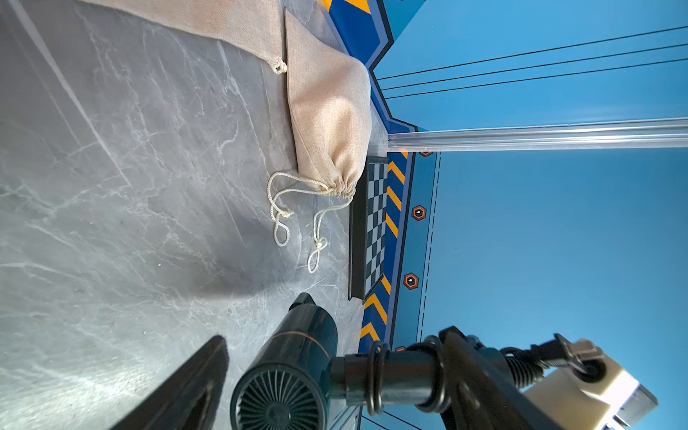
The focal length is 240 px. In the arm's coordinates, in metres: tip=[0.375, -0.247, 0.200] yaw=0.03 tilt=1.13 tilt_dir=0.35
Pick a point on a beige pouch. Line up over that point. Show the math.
Beige pouch: pixel (328, 81)
Going straight down, the gripper lands at: (111, 264)
Offset right in the picture ≈ 0.237 m
Offset up in the picture ≈ 0.172 m
Picture right, in the arm's axes = (cos(yaw), sin(yaw)) = (cos(0.03), sin(0.03)) = (1.000, 0.030)
Picture up, in the arm's axes = (-sin(yaw), cos(yaw)) = (-0.030, 1.000)
Move = offset right * picture right + offset up * picture up = 0.237 * (1.000, 0.030) + 0.172 * (-0.030, 1.000) = (0.232, 0.179) m
Target = tip + move = (0.375, -0.247) + (0.232, 0.179) = (0.607, -0.068) m
Distance to move = sqrt(0.232^2 + 0.179^2) = 0.293 m
Lined up before the move (within 0.02 m)? 0.293 >= 0.02, so no
